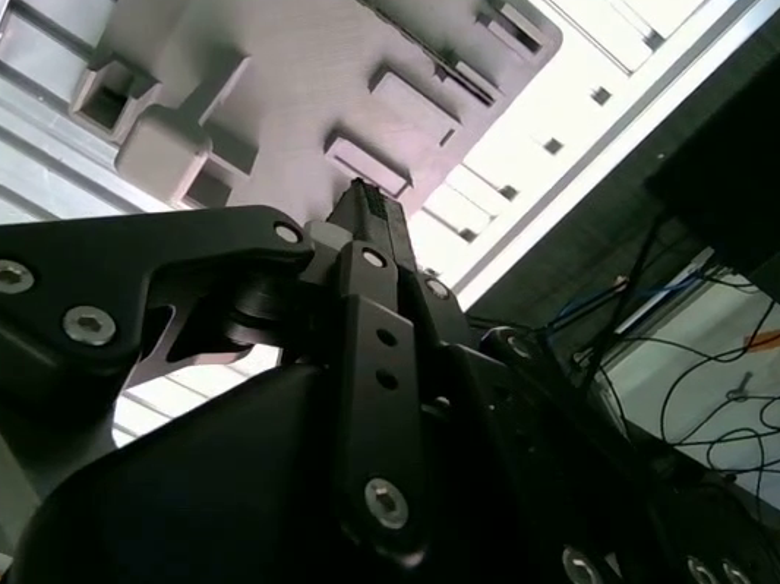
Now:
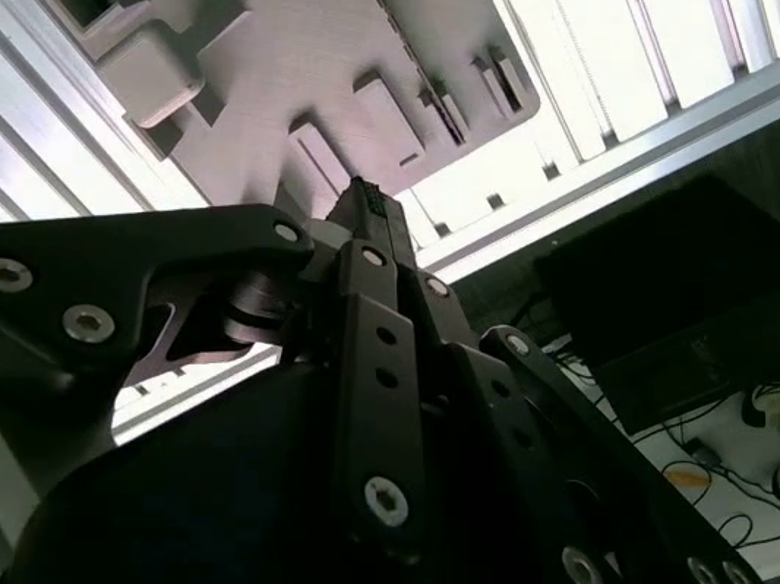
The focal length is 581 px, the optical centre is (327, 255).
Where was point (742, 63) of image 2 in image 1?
out of view
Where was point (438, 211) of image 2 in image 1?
[497, 175]
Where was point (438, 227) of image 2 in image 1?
[503, 191]
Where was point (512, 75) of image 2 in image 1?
[518, 17]
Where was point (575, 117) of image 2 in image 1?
[608, 33]
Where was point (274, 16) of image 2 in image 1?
[272, 53]
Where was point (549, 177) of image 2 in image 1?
[601, 102]
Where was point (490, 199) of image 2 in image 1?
[548, 146]
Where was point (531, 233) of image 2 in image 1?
[603, 164]
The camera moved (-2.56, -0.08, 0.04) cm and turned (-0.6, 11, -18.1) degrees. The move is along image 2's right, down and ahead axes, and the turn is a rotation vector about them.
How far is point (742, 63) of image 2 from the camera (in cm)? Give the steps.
Same point in image 1: out of view, so can't triangulate
Estimated depth: about 33.7 cm
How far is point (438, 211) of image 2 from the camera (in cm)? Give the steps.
Same point in image 1: (497, 175)
Lens distortion: small
With the camera's turn undone = (497, 175) rotated by (0.6, -11, 18.1) degrees = (399, 210)
Shift in x = 399 - 438 = -39 px
Pixels from centre = 399 - 327 = 72 px
Depth = (focal length * move right - pixels from centre * move ahead) / shift = (581 * (-2.56) - 72 * 0.04) / (-39) = (-1487.36 - 2.88) / (-39) = -1490.24 / (-39) = 38.2 cm
